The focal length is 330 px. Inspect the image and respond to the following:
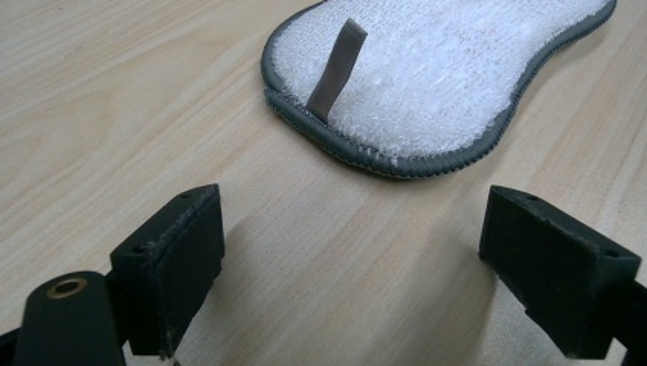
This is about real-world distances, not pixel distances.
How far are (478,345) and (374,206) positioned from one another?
0.050 meters

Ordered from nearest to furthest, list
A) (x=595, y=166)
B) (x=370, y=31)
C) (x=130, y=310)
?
1. (x=130, y=310)
2. (x=595, y=166)
3. (x=370, y=31)

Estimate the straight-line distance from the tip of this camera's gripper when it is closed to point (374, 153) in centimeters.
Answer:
1.9

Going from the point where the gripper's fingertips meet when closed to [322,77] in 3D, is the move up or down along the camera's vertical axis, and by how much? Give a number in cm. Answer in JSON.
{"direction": "up", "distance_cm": 4.5}

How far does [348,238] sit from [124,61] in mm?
124

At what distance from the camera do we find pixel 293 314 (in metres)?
0.096

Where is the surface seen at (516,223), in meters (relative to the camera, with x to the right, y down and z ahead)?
(0.046, 0.010, 0.078)

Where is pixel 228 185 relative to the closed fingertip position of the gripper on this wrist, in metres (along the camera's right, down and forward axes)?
(-0.043, -0.007, 0.002)

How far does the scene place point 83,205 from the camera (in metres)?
0.111

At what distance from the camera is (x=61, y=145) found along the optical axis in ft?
0.402

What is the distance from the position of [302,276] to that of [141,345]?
0.157 ft

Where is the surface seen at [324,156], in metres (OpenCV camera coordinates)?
(0.000, -0.010, 0.121)

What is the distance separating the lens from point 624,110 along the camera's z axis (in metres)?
0.133

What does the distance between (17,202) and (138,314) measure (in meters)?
0.088

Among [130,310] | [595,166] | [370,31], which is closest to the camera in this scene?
[130,310]

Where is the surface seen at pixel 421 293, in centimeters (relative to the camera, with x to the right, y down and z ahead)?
(3.0, 3.3, 9.9)

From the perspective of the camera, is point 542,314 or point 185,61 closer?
point 542,314

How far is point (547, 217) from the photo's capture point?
0.071 meters

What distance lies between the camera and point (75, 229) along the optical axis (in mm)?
108

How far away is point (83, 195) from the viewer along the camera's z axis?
0.370 feet

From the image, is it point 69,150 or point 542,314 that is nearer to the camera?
point 542,314

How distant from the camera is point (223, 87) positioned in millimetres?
136

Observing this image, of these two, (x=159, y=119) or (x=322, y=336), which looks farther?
(x=159, y=119)

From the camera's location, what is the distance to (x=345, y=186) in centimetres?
11.6

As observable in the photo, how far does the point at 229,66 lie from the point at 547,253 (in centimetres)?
13.1

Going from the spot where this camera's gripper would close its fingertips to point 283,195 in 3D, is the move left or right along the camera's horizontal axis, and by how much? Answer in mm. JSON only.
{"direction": "left", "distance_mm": 23}

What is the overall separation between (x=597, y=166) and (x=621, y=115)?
1.21 inches
